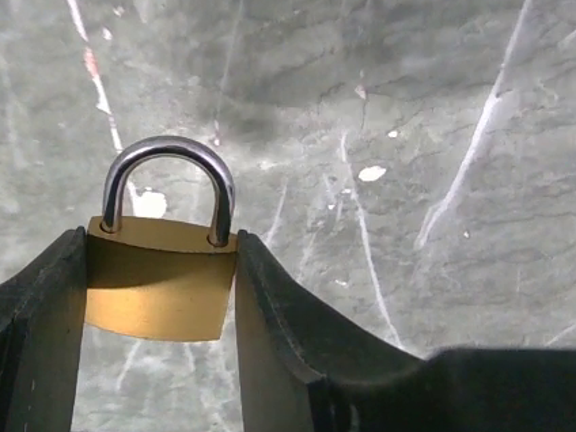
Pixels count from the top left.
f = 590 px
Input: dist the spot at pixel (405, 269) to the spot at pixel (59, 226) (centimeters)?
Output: 13.1 cm
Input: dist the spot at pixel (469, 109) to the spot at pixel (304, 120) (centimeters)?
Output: 4.8 cm
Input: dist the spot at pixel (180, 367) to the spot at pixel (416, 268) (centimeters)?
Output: 11.1 cm
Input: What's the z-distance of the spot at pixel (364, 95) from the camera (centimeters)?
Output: 18.4 cm
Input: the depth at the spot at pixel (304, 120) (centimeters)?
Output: 19.0 cm
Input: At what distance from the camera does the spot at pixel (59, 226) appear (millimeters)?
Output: 223 mm
